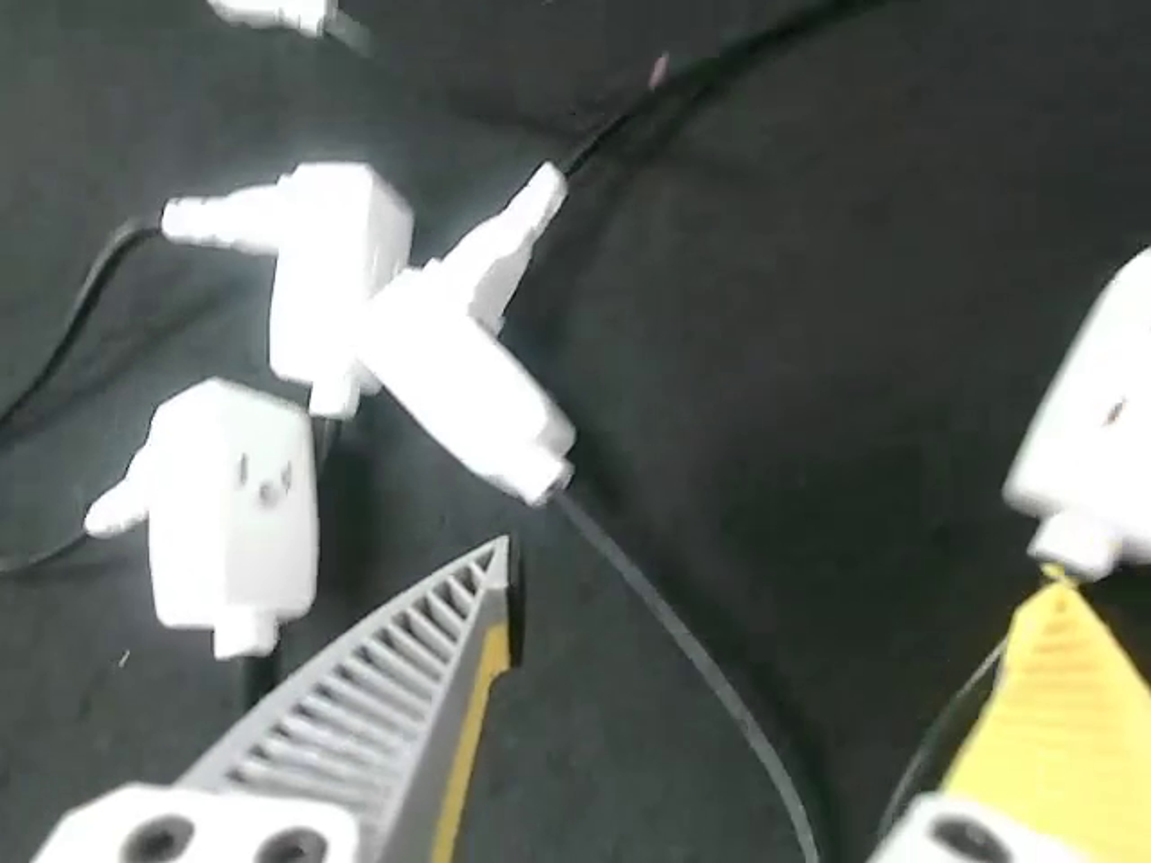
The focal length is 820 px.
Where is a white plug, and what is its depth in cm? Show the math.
Location: (222, 477)
Endpoints: (160, 617), (299, 410)
Span in pixels = √((299 − 160)² + (617 − 410)²) = 249 px
Actual span ≈ 5.3 cm
Depth = focal length × actual span ÷ span in pixels = 820 × 5.3 ÷ 249 = 17.5 cm
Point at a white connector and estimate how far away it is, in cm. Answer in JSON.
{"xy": [333, 223], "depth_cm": 18.7}
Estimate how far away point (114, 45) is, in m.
0.259
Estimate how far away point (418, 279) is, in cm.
17.6
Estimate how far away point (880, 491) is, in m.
0.166
